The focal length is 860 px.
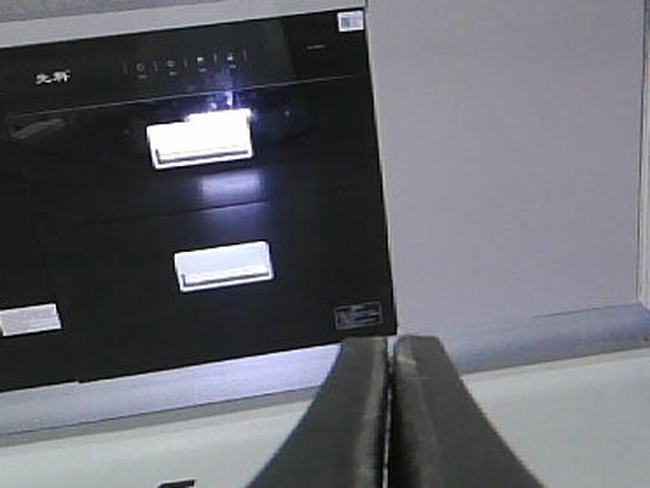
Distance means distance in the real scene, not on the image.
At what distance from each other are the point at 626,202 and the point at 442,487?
156.1 cm

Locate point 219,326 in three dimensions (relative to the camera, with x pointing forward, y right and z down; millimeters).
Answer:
(1626, -191, 150)

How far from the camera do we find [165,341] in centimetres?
163.5

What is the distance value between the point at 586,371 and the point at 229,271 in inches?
27.45

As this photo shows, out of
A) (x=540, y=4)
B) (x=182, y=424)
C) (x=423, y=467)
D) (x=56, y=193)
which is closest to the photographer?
(x=423, y=467)

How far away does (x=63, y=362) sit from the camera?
1.643 meters

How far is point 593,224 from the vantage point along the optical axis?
5.126 feet

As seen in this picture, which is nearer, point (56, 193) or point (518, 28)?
point (518, 28)

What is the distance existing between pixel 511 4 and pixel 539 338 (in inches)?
25.99

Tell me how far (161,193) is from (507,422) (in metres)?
0.726

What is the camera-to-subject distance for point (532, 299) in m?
1.633

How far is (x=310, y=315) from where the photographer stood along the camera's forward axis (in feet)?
5.333

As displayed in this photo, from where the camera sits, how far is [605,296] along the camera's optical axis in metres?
1.637

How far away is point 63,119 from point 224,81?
0.867ft

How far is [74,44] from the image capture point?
1.376m

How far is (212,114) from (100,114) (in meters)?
0.176

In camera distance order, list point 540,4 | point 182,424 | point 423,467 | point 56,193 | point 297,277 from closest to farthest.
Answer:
point 423,467 < point 540,4 < point 56,193 < point 297,277 < point 182,424

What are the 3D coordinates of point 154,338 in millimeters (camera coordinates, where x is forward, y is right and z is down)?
(1630, -307, 170)

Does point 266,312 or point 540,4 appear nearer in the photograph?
point 540,4

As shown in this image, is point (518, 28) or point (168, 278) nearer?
point (518, 28)

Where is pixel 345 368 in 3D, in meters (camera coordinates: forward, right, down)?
(0.108, 0.003, 0.015)

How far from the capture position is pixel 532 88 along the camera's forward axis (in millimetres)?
1436

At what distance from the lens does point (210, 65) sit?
1.400 m
